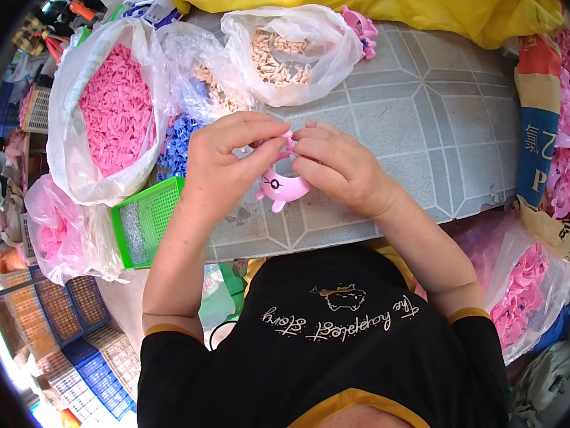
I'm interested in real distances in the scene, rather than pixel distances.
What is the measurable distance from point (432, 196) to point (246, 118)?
291 mm

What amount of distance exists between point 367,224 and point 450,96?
275 mm

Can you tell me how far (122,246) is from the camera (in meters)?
0.411

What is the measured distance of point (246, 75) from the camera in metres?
0.289

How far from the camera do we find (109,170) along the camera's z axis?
363 mm

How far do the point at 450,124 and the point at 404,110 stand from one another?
0.296 ft

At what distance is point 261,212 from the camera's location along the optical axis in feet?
1.148

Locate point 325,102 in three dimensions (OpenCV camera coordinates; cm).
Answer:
(6.2, -17.6, 30.8)

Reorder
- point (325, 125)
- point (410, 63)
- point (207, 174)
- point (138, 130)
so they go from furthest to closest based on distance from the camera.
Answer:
point (138, 130) > point (410, 63) > point (325, 125) > point (207, 174)

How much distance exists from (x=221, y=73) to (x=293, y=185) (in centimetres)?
22.7

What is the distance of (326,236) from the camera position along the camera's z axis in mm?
330

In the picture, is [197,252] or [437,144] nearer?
[197,252]

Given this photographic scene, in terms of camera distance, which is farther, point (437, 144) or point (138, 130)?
point (138, 130)

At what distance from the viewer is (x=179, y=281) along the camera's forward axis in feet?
0.783

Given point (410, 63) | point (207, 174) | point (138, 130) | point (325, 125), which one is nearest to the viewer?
point (207, 174)

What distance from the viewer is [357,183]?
0.669 feet

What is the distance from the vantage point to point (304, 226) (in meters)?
0.336

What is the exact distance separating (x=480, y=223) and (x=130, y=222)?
0.843m

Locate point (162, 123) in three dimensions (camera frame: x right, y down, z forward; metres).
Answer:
(-0.225, -0.161, 0.324)

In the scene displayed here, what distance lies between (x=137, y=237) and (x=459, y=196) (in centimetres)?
63.6

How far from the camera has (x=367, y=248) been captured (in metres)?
0.400

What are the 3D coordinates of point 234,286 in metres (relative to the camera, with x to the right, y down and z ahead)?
(-0.129, 0.182, 0.522)
